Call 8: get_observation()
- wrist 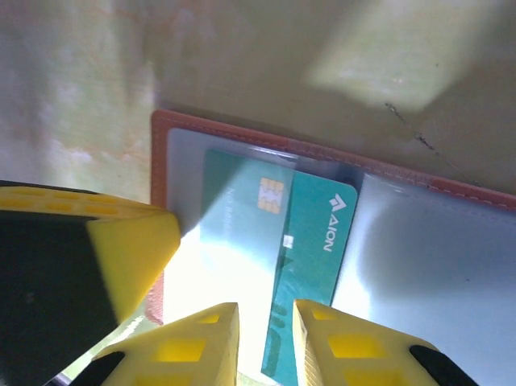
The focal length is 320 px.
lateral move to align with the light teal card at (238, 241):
left 1.0 centimeters
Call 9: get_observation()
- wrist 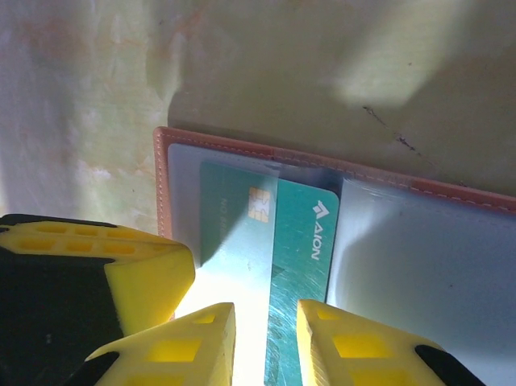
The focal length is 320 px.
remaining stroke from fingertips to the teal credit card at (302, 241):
1.5 centimeters
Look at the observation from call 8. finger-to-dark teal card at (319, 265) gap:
2.4 centimeters
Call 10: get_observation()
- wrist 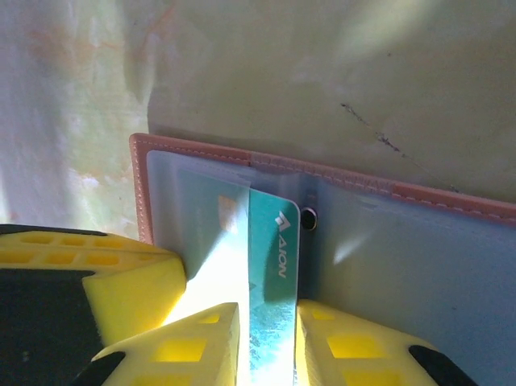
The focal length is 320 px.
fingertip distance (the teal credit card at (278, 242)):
2.3 centimeters
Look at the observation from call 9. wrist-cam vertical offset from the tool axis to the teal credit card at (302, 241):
up 1.6 centimeters
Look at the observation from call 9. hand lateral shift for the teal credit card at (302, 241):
right 1.2 centimeters
